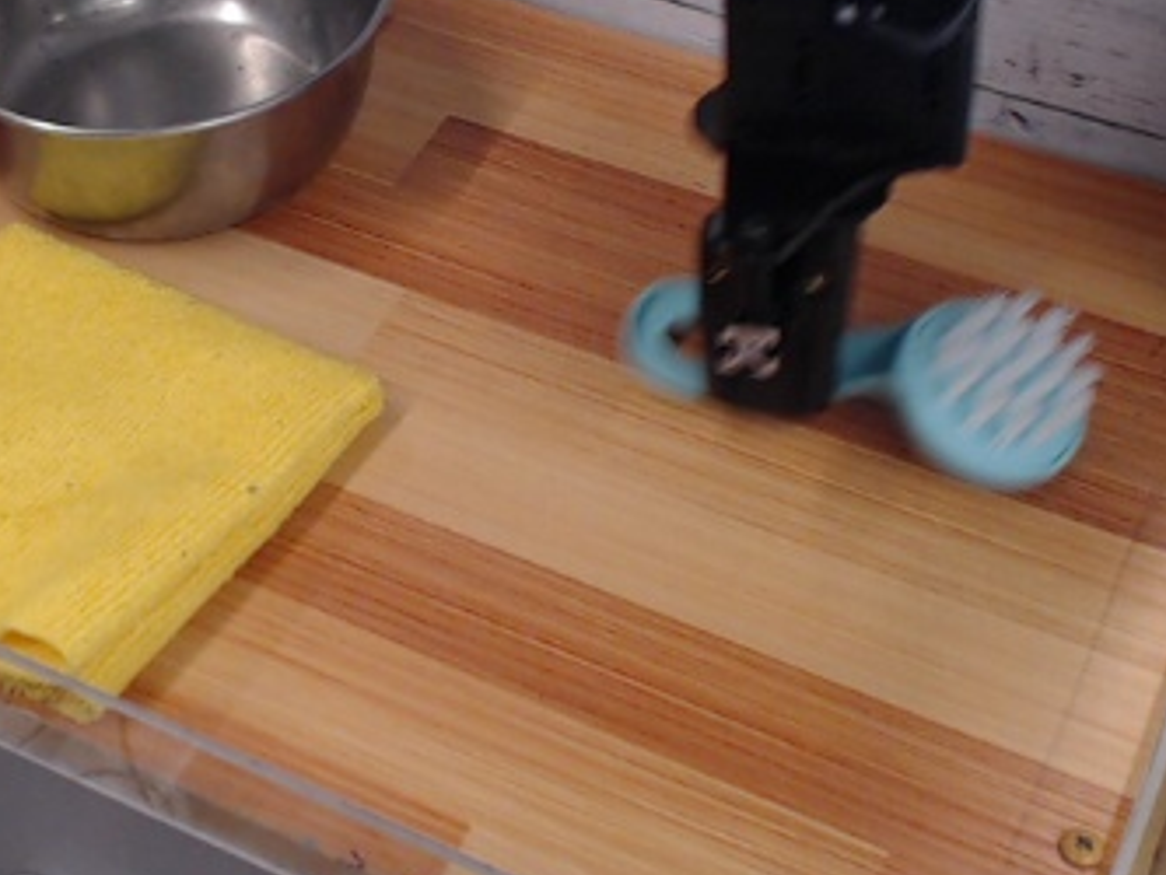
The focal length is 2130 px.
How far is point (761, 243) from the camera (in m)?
0.389
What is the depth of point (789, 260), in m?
0.416
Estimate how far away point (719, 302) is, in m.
0.426
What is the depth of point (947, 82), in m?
0.400
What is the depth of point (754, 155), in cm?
41.5
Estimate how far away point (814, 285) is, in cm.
41.7
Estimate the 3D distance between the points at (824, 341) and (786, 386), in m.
0.022
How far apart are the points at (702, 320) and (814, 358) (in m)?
0.024
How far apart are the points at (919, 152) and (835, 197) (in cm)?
2.1
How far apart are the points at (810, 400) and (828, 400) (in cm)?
0.4
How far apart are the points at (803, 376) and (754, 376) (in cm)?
1.0
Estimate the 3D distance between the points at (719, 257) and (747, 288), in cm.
2.2
